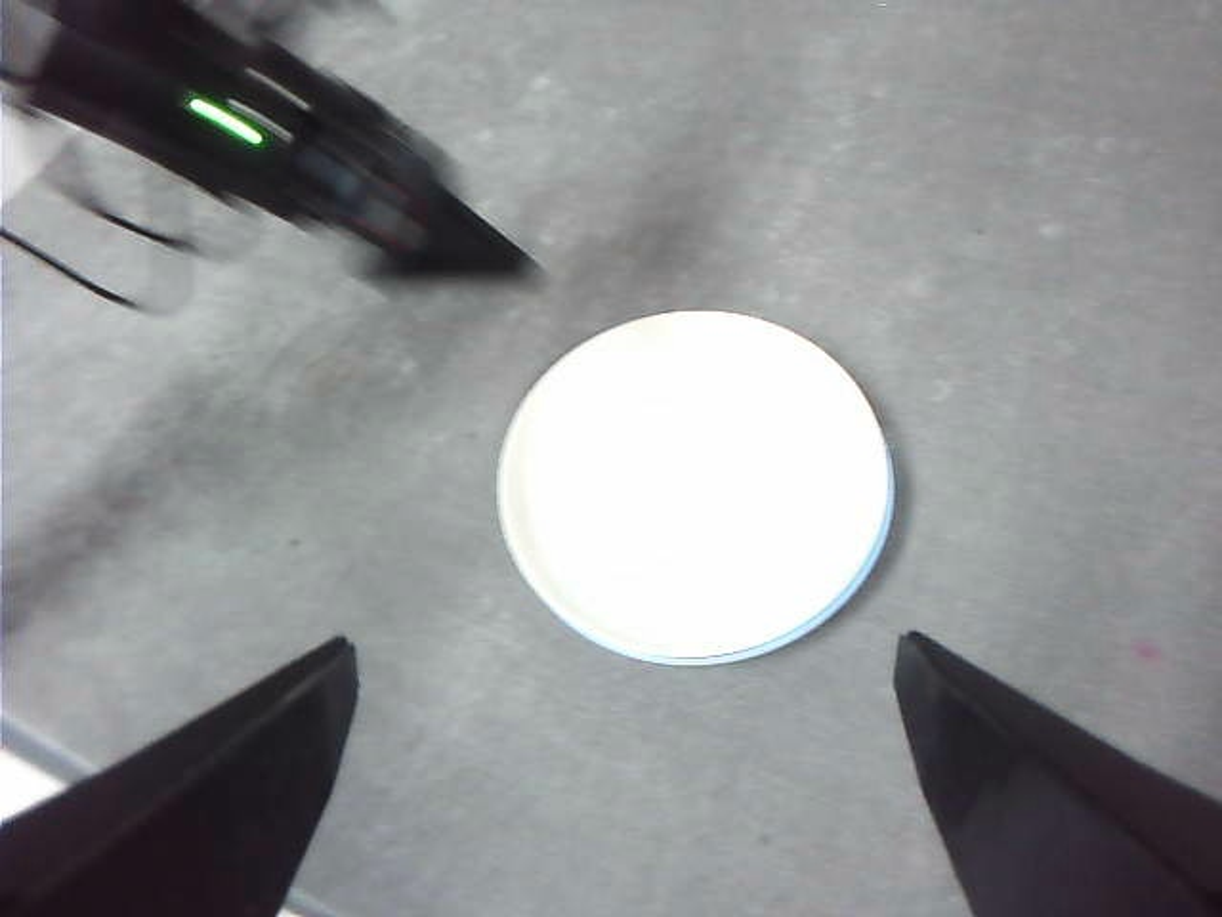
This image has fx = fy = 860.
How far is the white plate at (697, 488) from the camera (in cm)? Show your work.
Real size ≈ 21.2 cm
Opposite edges: (499, 488), (892, 488)
Size in the image = 892 - 499 = 393 px
Distance = focal length · real size / size in the image = 860 · 21.2 / 393 = 46.4 cm
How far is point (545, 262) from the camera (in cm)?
59.7
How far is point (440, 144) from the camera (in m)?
0.689
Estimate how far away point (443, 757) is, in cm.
42.7
